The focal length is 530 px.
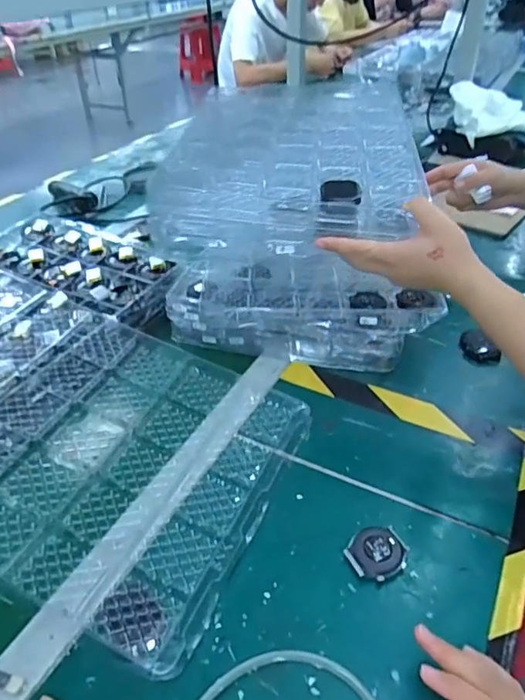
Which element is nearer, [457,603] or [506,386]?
[457,603]

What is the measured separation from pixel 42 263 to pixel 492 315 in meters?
0.626

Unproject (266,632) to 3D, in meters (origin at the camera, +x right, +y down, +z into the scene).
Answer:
(0.003, 0.221, 0.414)

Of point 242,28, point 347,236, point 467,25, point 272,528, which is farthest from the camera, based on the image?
point 242,28

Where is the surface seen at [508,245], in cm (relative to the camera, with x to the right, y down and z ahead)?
(42.3, -18.0, 91.1)

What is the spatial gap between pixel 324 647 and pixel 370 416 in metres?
0.253

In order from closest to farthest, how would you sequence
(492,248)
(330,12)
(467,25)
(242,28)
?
(492,248), (467,25), (242,28), (330,12)

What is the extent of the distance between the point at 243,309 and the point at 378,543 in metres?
0.316

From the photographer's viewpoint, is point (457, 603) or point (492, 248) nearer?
point (457, 603)

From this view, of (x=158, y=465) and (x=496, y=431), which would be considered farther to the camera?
(x=496, y=431)

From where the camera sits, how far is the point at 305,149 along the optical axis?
26.23 inches

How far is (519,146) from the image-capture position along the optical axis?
1217mm

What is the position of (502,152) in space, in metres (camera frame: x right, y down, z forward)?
(0.542, -0.445, 1.193)

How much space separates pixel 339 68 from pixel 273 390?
6.163 feet

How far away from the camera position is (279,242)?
578mm

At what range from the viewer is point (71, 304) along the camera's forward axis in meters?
0.695

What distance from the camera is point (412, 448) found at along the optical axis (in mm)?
558

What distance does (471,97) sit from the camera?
1174 millimetres

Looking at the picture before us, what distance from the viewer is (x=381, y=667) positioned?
391 millimetres

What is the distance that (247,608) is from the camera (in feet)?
1.403

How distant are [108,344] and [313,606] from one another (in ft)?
1.208

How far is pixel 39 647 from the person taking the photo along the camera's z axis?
404 millimetres

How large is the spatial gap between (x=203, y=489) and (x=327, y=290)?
1.072 ft
